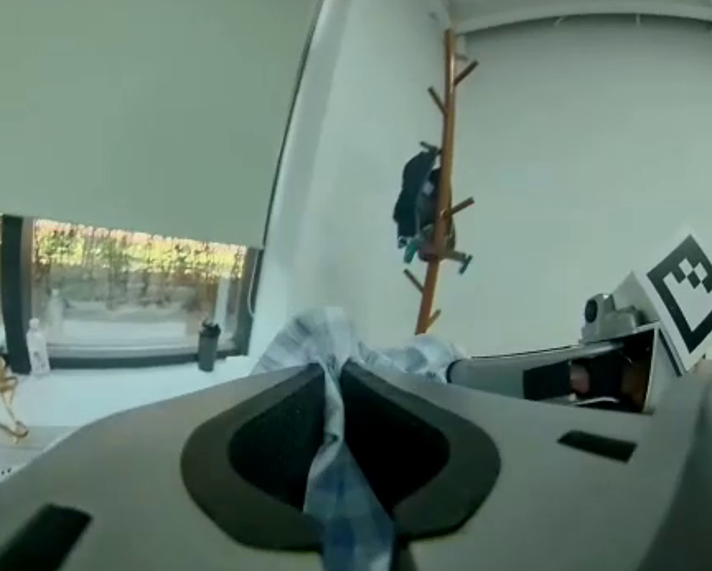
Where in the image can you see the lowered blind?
(86, 48)

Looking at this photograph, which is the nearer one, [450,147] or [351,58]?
[450,147]

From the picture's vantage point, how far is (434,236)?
2.040 feet

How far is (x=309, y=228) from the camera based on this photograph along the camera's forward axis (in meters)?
0.848

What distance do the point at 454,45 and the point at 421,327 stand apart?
828 mm

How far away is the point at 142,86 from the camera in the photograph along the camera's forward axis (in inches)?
16.50

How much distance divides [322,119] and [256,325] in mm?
872

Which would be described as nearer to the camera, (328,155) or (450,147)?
(450,147)

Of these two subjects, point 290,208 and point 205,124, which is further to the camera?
point 290,208

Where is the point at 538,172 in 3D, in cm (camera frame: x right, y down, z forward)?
(100.9, -56.4, 112.8)

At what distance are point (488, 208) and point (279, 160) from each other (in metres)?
1.155

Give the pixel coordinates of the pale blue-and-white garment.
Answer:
[346, 520]

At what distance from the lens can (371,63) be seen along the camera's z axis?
81.6cm

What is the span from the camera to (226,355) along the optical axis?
1.013 meters

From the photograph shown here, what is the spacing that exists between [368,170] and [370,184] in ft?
0.189

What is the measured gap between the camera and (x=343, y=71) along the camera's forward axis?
73.5 centimetres

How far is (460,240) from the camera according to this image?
1.421 metres

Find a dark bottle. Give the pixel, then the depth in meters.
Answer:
[208,344], 0.883 meters

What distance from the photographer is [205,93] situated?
0.566 m

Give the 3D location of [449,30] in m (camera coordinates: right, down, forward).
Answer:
(0.307, -0.721, 0.488)
